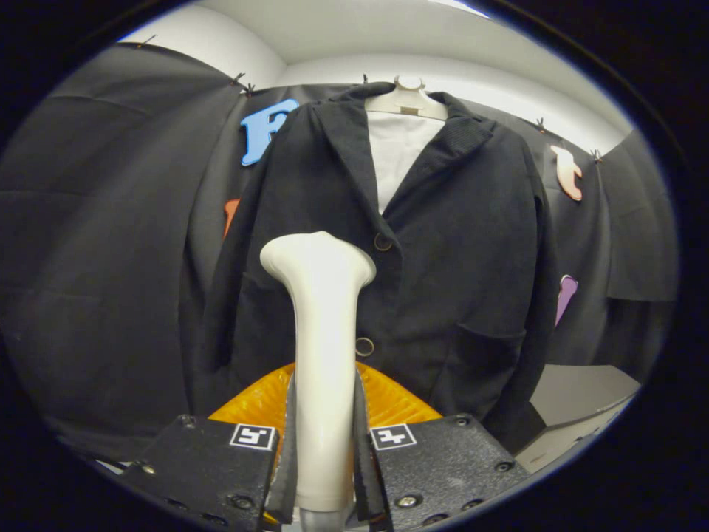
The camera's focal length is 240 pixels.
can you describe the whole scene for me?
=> a gripper is holding a white tool with a wide head up in front of a dark jacket on a hanger. behind it are black curtains with a few colorful letter shapes on them, including a blue f. there's a pale wall above the curtains and a grey, boxy surface off to the lower right.
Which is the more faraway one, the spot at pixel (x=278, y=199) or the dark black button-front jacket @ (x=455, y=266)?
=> I'd go with the spot at pixel (x=278, y=199).
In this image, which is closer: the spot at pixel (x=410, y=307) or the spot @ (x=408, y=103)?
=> Should be the spot at pixel (x=410, y=307).
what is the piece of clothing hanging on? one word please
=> hanger
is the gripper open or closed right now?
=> closed around a white handle
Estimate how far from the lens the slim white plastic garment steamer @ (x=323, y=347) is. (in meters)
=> 0.12 m, roughly.
